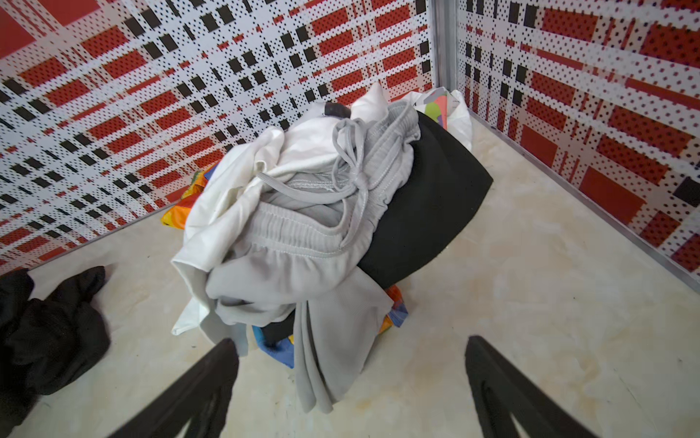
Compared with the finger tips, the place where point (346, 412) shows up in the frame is lower.
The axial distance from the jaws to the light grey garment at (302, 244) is 4.2 inches.
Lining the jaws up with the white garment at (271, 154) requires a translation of 3.3 inches to the left and 1.0 inches up.
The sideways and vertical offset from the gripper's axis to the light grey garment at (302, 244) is 1.6 inches to the left and 0.9 inches down.
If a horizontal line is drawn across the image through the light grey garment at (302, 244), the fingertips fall below it.
